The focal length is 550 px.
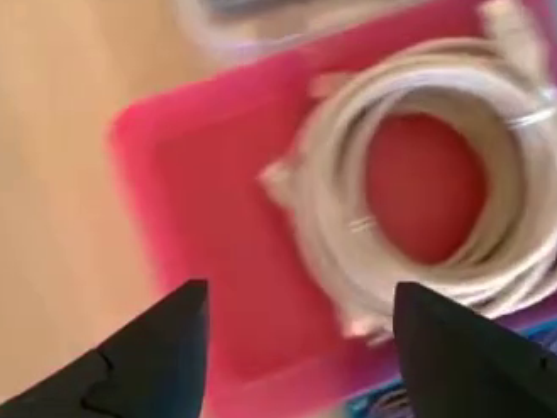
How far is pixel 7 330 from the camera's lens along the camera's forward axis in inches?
13.32

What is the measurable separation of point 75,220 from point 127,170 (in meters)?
0.070

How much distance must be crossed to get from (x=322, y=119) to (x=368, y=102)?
0.089ft

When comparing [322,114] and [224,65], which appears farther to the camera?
[224,65]

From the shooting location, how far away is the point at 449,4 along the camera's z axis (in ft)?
1.026

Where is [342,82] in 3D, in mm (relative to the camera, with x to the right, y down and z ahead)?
(39, -77, 336)

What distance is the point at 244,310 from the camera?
35.0 cm

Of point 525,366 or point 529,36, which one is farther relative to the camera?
point 529,36

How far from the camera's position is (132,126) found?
0.958 ft

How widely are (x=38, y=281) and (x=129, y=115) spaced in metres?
0.133

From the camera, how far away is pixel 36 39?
347 mm

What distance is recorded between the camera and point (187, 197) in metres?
0.350

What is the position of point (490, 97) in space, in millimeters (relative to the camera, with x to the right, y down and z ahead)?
(108, -57, 286)

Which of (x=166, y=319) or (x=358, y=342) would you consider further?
(x=358, y=342)

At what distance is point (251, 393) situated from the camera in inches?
13.43

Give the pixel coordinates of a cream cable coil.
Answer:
(451, 187)

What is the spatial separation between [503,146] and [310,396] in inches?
7.31

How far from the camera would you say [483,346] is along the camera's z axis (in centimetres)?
7.8
